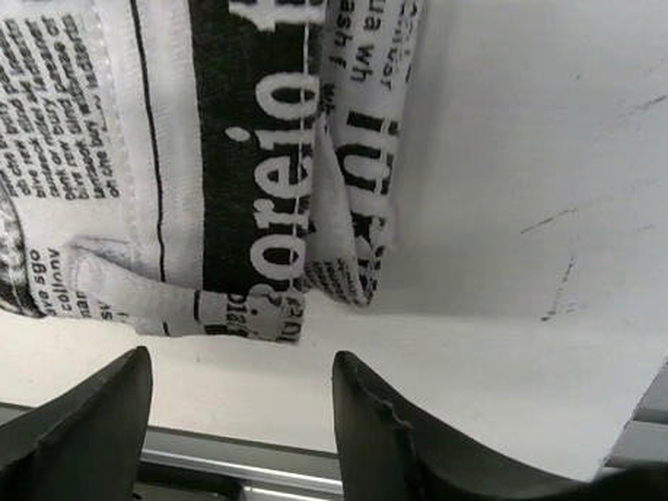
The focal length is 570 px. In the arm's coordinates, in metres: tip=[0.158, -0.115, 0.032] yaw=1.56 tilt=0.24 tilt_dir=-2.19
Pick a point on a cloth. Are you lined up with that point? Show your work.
Cloth: at (142, 135)
Spot straight below the gripper: (261, 299)
Offset right in the image ≈ -0.019 m
Offset up in the image ≈ 0.061 m
Image right, in the arm's axes = (cos(yaw), sin(yaw)) = (cos(1.56), sin(1.56)) = (0.011, 1.000)
Image up, in the arm's axes = (-sin(yaw), cos(yaw)) = (-1.000, 0.011)
Move = offset right × image right + offset up × image up = -0.019 × (0.011, 1.000) + 0.061 × (-1.000, 0.011) = (-0.061, -0.018) m
New position = tip + move = (0.158, -0.115) + (-0.061, -0.018) = (0.097, -0.133) m
Distance to move = √((-0.061)² + (-0.018)²) = 0.064 m
Lined up (within 0.02 m)? 0.064 ≥ 0.02, so no
